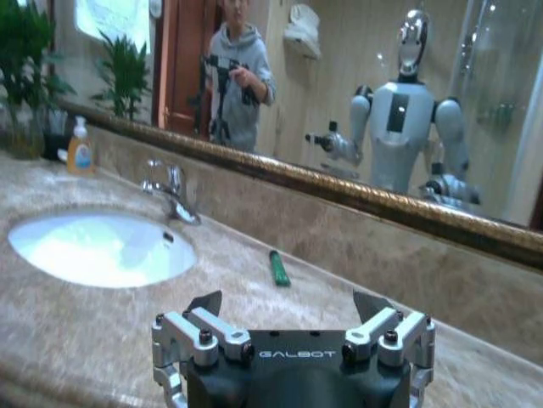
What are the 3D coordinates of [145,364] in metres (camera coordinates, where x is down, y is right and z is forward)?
(0.147, -0.163, 0.351)

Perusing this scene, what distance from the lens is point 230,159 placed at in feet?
2.613

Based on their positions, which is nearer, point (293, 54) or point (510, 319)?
point (510, 319)

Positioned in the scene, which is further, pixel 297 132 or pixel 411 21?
pixel 297 132

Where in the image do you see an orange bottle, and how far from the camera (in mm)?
(79,146), 1043 mm

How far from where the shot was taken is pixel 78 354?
0.346 m

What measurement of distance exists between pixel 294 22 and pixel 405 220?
2.095 meters

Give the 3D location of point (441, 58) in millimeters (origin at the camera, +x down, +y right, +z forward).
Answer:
(-907, 1343, 2186)

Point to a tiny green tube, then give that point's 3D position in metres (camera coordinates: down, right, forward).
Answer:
(279, 268), at (0.097, 0.014, 0.618)

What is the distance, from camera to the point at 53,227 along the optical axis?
674 mm

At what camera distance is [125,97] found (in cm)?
125.1

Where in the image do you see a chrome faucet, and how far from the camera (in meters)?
[170, 190], 0.782 meters

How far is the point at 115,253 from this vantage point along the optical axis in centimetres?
61.0

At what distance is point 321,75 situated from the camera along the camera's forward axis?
2777 mm

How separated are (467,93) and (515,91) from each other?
0.279 metres

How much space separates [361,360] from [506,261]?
54.9 centimetres

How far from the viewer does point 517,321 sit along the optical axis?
50.7cm

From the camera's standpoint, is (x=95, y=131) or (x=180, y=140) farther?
(x=95, y=131)

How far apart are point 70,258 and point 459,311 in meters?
0.788

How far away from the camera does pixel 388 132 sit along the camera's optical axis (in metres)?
1.275
